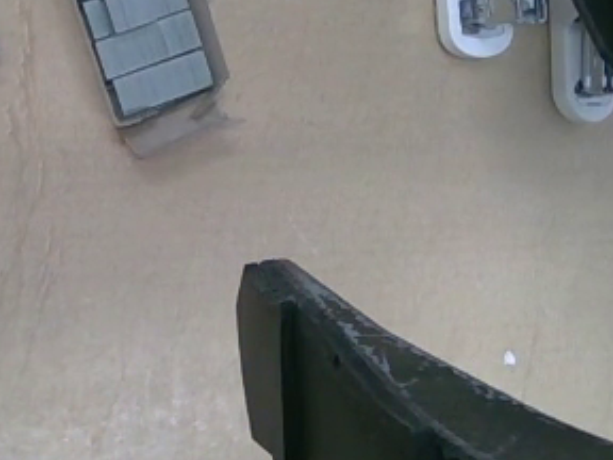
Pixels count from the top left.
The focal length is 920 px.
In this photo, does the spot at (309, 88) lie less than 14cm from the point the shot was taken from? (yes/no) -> no
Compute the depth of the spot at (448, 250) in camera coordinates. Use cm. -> That's 35.7cm.
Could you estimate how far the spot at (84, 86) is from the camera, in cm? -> Estimated at 27.6cm.
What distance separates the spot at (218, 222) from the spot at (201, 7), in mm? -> 71mm
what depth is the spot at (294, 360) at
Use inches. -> It's 5.1in away.
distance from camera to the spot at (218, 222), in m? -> Close to 0.305m.
